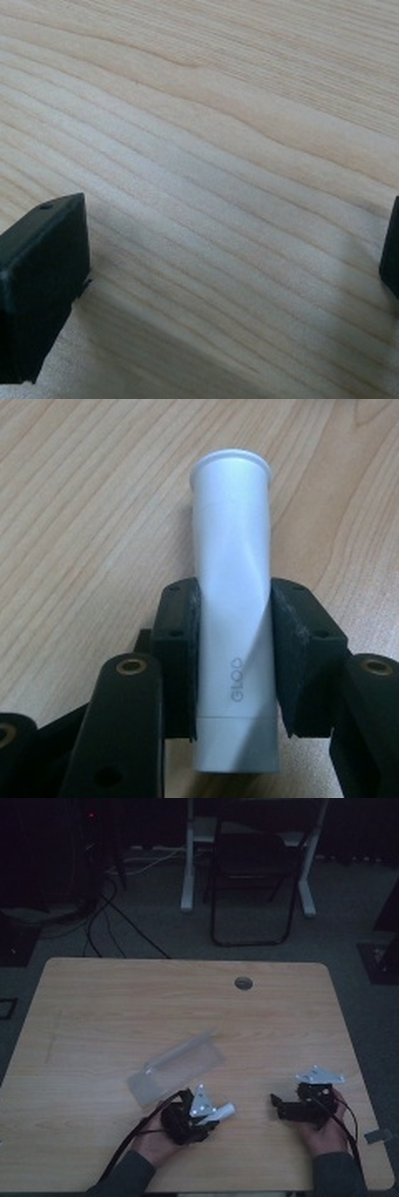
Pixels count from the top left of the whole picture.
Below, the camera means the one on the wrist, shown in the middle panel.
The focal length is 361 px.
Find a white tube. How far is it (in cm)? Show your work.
Pixel: (233, 605)
Edge pixels: (232, 449), (236, 772)
Apparent size = √((236 − 232)² + (772 − 449)²) = 323 px
Real size ≈ 7.5 cm
Distance from the camera = focal length × real size ÷ apparent size = 361 × 7.5 ÷ 323 = 8.4 cm
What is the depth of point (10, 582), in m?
0.119
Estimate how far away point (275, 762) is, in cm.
7.5
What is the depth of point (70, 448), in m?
0.144
